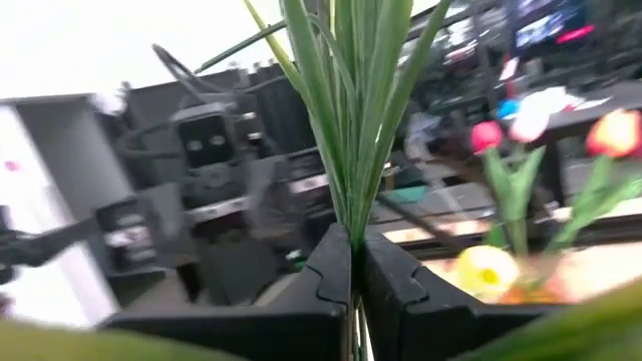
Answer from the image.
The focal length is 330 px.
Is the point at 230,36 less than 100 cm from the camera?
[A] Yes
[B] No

B

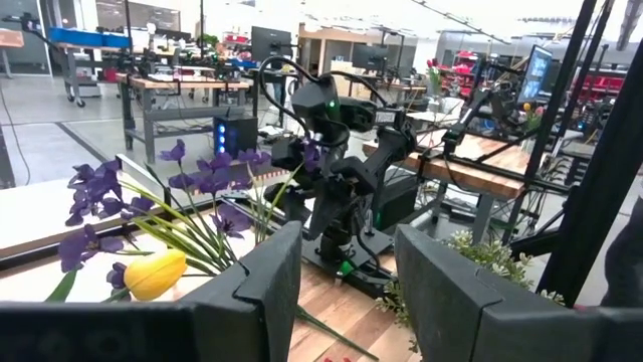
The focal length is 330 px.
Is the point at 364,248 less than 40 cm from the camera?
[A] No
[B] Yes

A

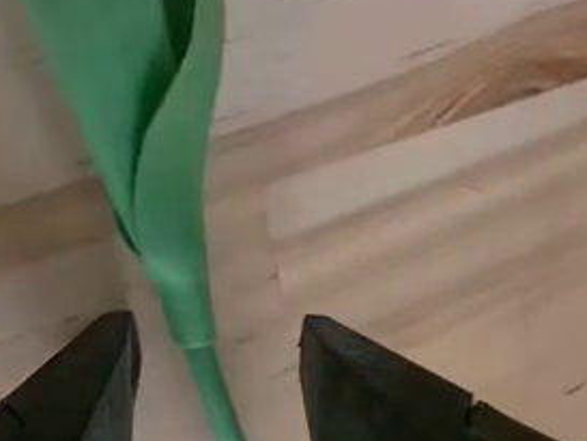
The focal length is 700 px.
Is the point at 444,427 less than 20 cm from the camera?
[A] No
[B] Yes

B

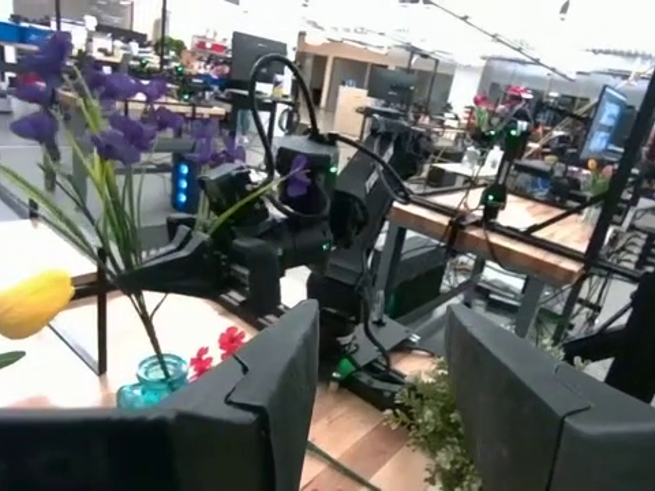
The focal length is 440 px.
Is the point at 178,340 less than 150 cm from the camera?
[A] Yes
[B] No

A

